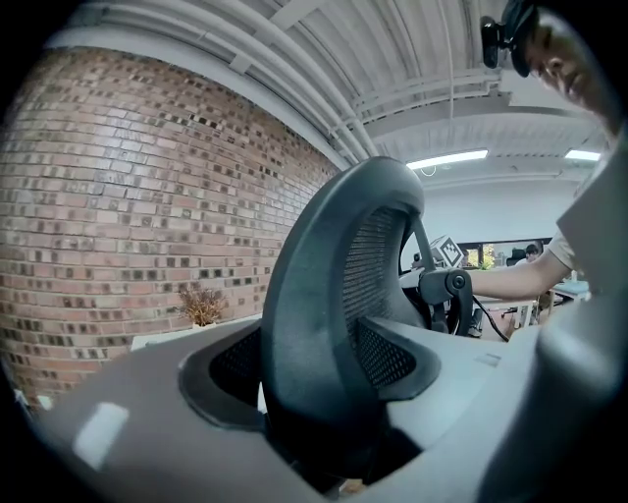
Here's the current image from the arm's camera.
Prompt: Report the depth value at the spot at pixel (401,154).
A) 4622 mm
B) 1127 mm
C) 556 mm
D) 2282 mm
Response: D

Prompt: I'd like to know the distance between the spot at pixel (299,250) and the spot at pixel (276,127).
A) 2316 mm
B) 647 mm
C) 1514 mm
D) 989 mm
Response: C

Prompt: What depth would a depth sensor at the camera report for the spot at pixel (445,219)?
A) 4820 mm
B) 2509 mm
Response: B

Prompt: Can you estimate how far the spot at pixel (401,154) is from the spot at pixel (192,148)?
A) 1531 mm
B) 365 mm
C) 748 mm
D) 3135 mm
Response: D

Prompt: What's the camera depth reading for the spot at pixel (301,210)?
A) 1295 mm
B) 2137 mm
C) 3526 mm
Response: A

